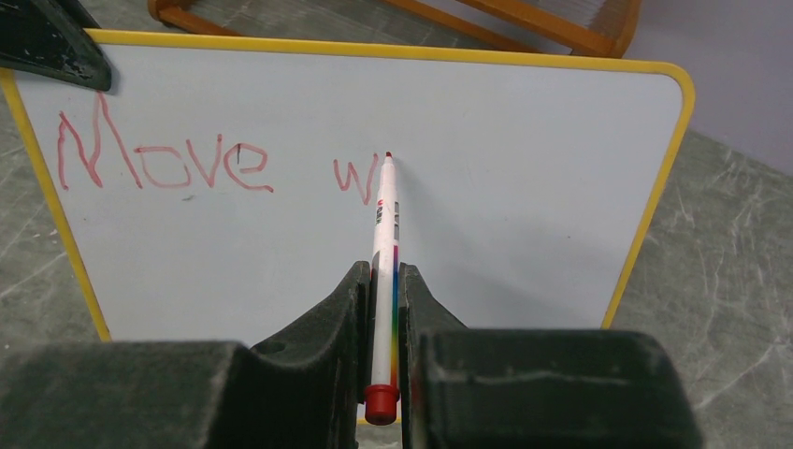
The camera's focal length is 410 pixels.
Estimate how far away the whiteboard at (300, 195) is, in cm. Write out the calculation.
Real size ≈ 34.9 cm
Edge pixels: (41, 181), (651, 214)
Size in pixels = √((651 − 41)² + (214 − 181)²) = 611 px
Distance = focal length × real size / size in pixels = 410 × 34.9 / 611 = 23.4 cm
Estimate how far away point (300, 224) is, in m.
0.235
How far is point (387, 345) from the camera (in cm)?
11.3
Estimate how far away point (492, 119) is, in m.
0.217
